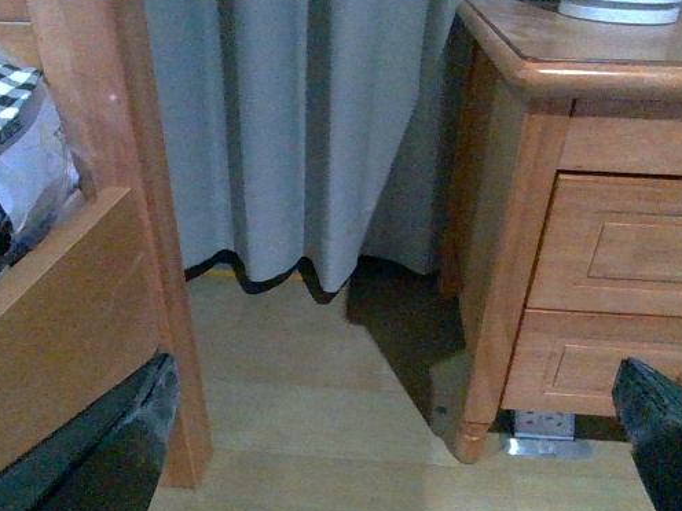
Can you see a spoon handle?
no
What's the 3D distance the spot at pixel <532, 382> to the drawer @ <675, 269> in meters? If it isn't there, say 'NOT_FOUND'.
0.199
